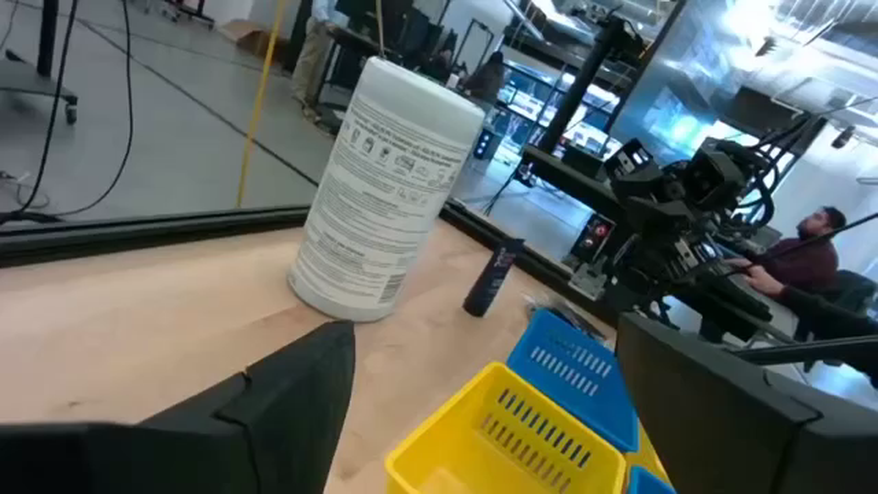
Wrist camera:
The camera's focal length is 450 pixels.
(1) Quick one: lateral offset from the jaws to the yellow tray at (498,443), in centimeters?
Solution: Roughly 3.2 cm right for the yellow tray at (498,443).
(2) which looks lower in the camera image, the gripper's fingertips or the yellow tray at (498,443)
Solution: The yellow tray at (498,443) is lower in the camera image.
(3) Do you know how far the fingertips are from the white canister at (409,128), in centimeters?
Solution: That's about 24.8 cm.
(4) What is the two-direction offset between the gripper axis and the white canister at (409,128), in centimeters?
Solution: Aligning the claw with the white canister at (409,128) in the tool frame takes 3.6 cm left and 2.9 cm up.
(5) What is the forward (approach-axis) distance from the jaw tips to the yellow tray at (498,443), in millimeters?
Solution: Roughly 169 mm.
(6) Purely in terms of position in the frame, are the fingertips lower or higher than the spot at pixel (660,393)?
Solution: In the frame, the fingertips appear higher than the spot at pixel (660,393).
